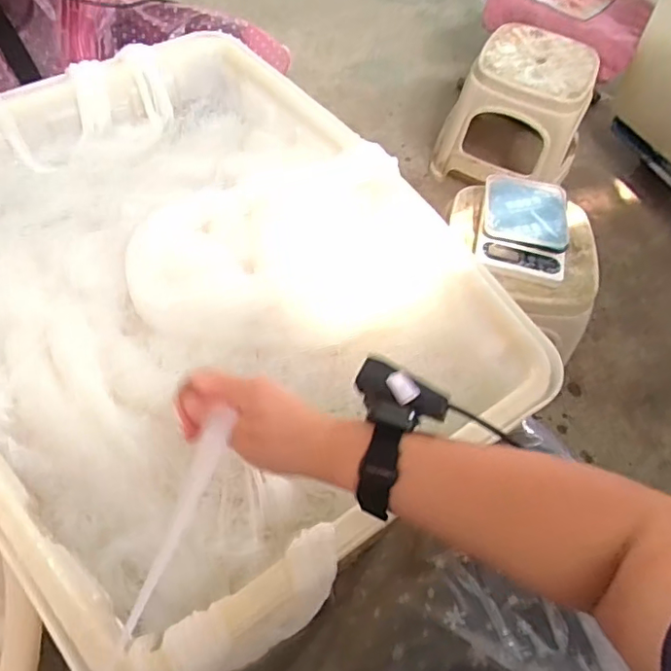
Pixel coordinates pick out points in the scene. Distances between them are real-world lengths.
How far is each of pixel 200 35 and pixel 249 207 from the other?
0.296 m

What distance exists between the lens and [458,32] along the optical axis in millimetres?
1718

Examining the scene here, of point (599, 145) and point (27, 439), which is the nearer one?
point (27, 439)

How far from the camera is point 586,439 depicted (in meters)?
0.992

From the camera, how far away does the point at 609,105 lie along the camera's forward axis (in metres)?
1.340

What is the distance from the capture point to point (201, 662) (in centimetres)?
39.4

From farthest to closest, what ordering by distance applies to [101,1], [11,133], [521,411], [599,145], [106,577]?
[599,145]
[101,1]
[11,133]
[521,411]
[106,577]

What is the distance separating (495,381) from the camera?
590mm

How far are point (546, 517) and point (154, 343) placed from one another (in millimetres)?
419

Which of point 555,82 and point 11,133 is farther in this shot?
point 555,82

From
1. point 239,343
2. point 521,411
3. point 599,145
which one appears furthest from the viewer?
point 599,145

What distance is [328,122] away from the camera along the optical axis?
0.724 m

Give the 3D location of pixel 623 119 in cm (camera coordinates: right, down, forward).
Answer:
(66.7, -50.1, 129.3)

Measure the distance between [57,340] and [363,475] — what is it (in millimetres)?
365

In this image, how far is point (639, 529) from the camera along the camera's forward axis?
1.087 ft

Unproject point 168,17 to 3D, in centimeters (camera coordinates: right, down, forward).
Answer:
(-24.2, -46.0, 81.0)

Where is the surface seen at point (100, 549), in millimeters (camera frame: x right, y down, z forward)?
(-203, 186, 484)

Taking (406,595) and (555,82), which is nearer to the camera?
(406,595)

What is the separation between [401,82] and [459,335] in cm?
106.5

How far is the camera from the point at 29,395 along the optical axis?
54.1 cm

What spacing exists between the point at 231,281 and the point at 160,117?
0.317 metres

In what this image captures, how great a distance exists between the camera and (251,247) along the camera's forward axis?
0.654 meters

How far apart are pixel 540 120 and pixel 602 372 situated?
518mm
